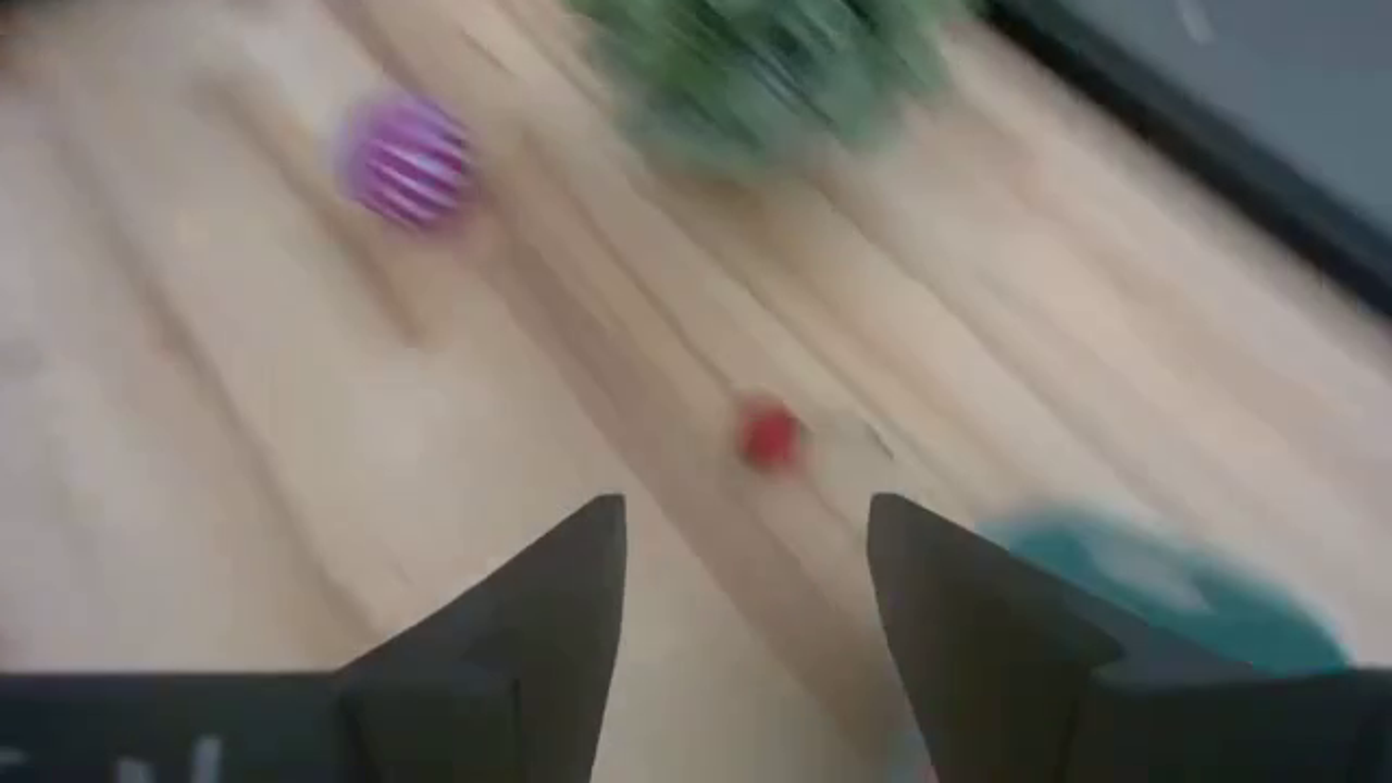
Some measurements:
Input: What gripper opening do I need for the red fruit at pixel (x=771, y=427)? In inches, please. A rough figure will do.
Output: 1 in
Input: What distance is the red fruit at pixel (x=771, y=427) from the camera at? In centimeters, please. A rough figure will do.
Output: 28 cm
